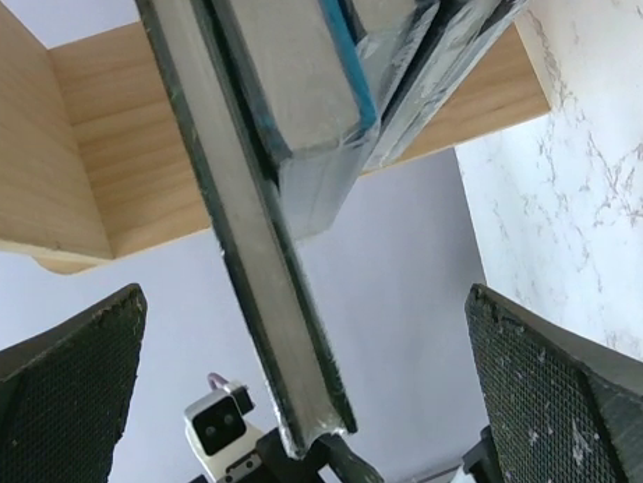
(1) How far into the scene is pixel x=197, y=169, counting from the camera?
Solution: About 0.112 m.
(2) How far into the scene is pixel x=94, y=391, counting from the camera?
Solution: About 0.112 m.
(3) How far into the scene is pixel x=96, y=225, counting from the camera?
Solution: About 0.442 m.
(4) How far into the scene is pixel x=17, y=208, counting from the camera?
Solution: About 0.302 m.
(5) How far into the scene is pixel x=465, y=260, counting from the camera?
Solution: About 0.887 m.
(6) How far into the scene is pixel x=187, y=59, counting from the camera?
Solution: About 0.111 m.
